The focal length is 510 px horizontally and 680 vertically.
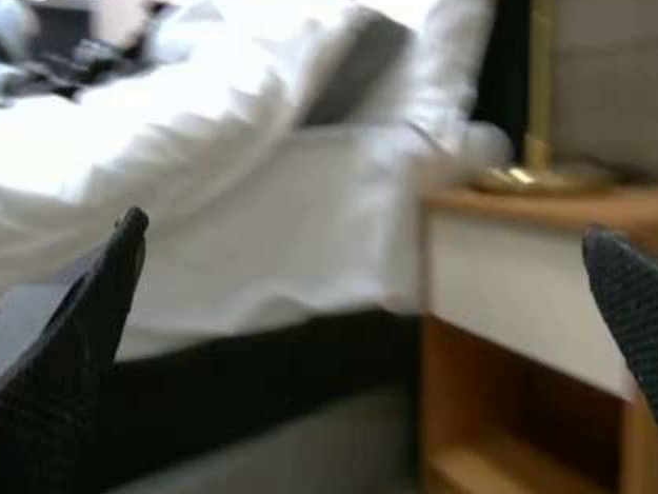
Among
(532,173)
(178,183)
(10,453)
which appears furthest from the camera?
(532,173)

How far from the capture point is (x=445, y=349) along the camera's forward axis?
2.964 ft

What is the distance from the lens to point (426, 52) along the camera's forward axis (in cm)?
92.9

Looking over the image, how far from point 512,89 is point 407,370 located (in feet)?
1.505

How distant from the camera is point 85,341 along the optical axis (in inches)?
3.79

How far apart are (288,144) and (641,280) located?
0.646 meters

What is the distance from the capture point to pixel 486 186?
0.799 meters

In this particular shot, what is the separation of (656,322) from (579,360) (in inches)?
23.12

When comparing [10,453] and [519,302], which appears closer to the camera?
[10,453]

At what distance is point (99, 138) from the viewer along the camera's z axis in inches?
22.01

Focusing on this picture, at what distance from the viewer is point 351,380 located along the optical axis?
84.3 centimetres

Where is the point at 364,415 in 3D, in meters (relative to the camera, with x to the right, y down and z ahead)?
(0.061, 0.218, 0.876)

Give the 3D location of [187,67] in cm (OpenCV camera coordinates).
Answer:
(-18.5, -17.5, 67.0)

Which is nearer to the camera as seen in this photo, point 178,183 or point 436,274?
point 178,183

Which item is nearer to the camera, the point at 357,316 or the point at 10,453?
the point at 10,453

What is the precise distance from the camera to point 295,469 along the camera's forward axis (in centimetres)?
79.7

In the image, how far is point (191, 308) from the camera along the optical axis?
2.105 feet

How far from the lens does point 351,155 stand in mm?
787

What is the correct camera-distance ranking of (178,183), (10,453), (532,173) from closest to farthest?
(10,453)
(178,183)
(532,173)

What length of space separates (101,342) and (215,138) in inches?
21.37

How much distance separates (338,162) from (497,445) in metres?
0.506

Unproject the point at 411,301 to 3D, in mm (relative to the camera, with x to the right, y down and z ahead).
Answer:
(136, 69, 851)

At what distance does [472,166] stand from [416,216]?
0.142m
